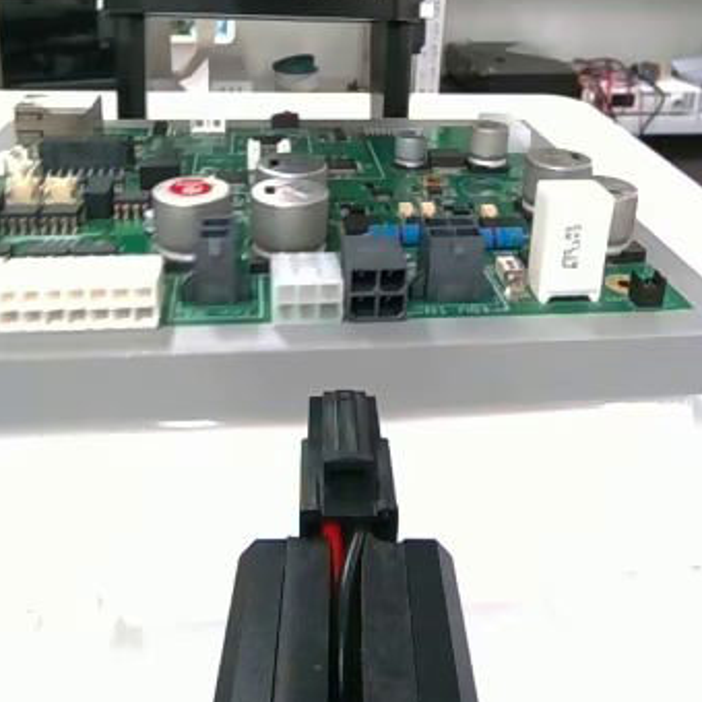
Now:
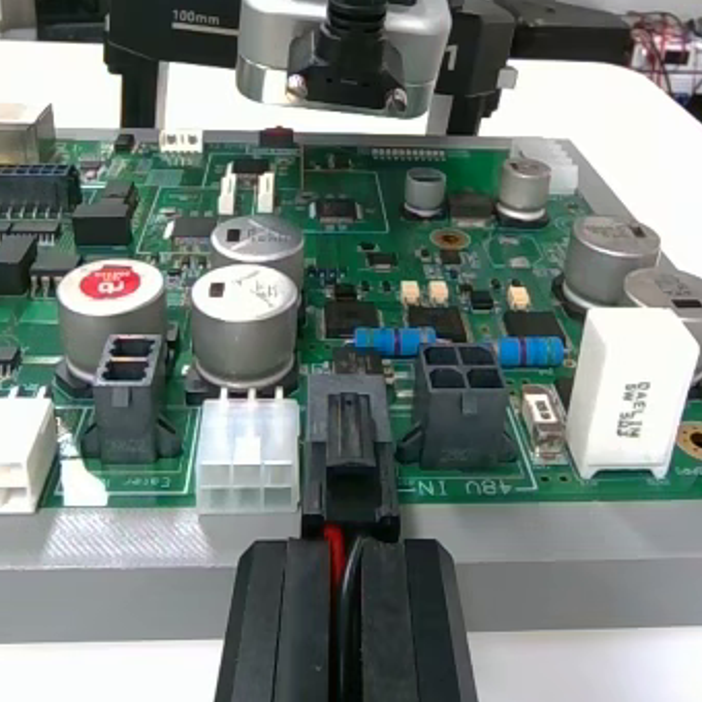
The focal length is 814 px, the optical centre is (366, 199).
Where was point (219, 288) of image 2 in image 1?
[271, 189]
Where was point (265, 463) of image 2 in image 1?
[320, 284]
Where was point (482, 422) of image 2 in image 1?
[467, 262]
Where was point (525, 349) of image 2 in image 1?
[496, 236]
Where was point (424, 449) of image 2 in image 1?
[427, 286]
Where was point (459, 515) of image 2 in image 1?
[455, 324]
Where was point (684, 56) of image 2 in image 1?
[630, 99]
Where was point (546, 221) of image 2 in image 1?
[507, 168]
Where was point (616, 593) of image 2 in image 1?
[567, 366]
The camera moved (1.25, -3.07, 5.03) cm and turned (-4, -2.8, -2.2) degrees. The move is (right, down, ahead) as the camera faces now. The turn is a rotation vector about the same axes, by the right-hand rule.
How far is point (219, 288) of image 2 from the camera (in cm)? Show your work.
In image 1: (271, 189)
Lens distortion: small
Without the rotation = (271, 189) rotated by (4, 2.8, 2.2) degrees = (312, 129)
Disparity in y = 129 - 288 = -159 px
Pixels from centre = 129 - 199 = -70 px
Depth = (focal length * move down - pixels from centre * move ahead) / disparity = (814 * (-3.07) - (-70) * 5.03) / (-159) = (-2498.98 - (-352.1)) / (-159) = -2146.88 / (-159) = 13.5 cm
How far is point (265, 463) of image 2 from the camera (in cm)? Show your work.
In image 1: (320, 284)
Lens distortion: small
Without the rotation = (320, 284) rotated by (4, 2.8, 2.2) degrees = (358, 226)
Disparity in y = 226 - 463 = -237 px
Pixels from centre = 226 - 199 = 27 px
Depth = (focal length * move down - pixels from centre * move ahead) / disparity = (814 * (-3.07) - 27 * 5.03) / (-237) = (-2498.98 - 135.81) / (-237) = -2634.79 / (-237) = 11.1 cm
